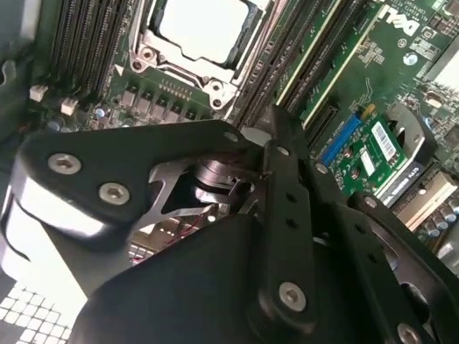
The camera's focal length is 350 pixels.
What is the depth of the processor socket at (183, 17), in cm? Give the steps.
Real size ~ 7.9 cm
Edge pixels: (137, 7), (269, 37)
Apparent size = sqrt((269 - 137)**2 + (37 - 7)**2) = 135 px
Distance from the camera = focal length * real size / apparent size = 350 * 7.9 / 135 = 20.5 cm
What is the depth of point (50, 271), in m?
0.07
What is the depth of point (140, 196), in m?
0.08
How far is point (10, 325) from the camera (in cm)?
18.3
